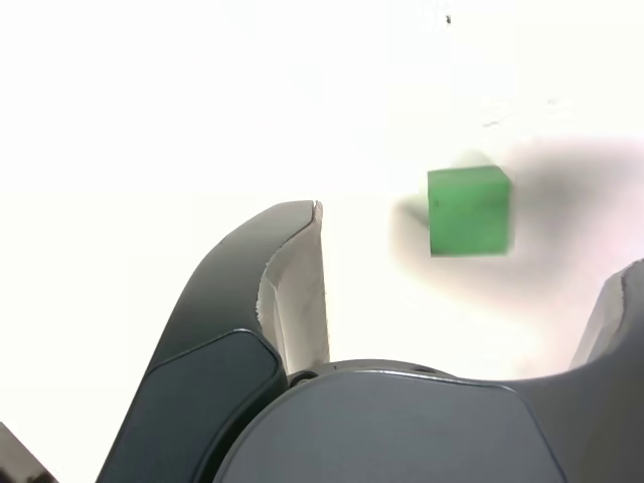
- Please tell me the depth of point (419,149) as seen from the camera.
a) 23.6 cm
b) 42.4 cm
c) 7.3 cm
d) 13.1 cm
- a
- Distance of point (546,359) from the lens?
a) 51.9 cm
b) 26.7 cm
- b
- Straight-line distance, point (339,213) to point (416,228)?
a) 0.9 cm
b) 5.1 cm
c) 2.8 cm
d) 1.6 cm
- b
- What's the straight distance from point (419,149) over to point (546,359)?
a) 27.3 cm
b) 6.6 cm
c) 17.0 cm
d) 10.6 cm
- c
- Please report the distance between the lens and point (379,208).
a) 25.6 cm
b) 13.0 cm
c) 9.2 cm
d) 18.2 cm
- a
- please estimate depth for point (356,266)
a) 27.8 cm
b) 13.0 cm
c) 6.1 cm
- a
